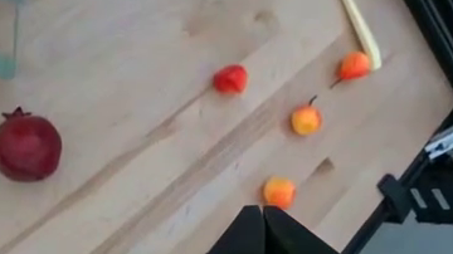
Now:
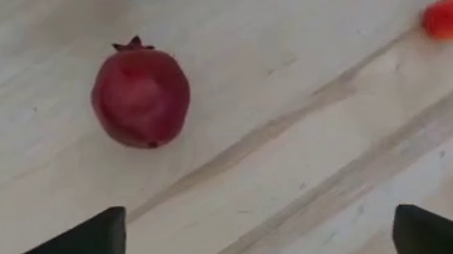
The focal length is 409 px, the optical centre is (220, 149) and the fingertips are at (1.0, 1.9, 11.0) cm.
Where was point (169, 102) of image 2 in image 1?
[48, 149]
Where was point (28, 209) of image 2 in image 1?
out of view
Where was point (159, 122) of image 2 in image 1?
[42, 162]
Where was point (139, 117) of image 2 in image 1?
[27, 160]
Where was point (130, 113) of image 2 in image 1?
[21, 159]
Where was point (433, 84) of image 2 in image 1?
[225, 122]
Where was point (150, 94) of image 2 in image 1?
[34, 145]
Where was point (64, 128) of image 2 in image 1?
out of view
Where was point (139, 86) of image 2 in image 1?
[26, 140]
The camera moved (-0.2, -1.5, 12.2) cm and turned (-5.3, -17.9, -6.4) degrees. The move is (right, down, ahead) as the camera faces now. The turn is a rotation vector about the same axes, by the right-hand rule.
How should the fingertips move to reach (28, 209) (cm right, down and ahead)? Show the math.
Same point in image 1: out of view, so can't triangulate
Depth by eye ≈ 22.1 cm
Right of the camera = (x − centre x) × depth ÷ focal length = (28 − 220) × 22.1 ÷ 409 = -10.4 cm
Down from the camera = (y − centre y) × depth ÷ focal length = (209 − 149) × 22.1 ÷ 409 = 3.2 cm
From the fingertips = (right, down, depth) − fingertips = (-10.4, 3.2, 22.1) − (1.0, 1.9, 11.0) = (-11.4, 1.3, 11.1) cm
Between the fingers? no
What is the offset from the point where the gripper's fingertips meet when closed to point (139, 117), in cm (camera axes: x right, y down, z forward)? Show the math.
Same point in image 1: (27, 160)
Lens distortion: small
Without the rotation = (27, 160) rotated by (5.3, 17.9, 6.4) degrees = (169, 110)
Disparity in x = 169 − 139 = 30 px
Pixels from centre = 169 − 220 = -51 px
Depth = (focal length × move right − pixels from centre × move ahead) ÷ disparity = (409 × (-0.2) − (-51) × 12.2) ÷ 30 = (-81.8 − (-622.2)) ÷ 30 = 540.4 ÷ 30 = 18.0 cm
Right of the camera = (x − centre x) × depth ÷ focal length = (139 − 220) × 18.0 ÷ 409 = -3.6 cm
Down from the camera = (y − centre y) × depth ÷ focal length = (117 − 149) × 18.0 ÷ 409 = -1.4 cm
From the fingertips = (right, down, depth) − fingertips = (-3.6, -1.4, 18.0) − (1.0, 1.9, 11.0) = (-4.6, -3.3, 7.0) cm
Between the fingers? no
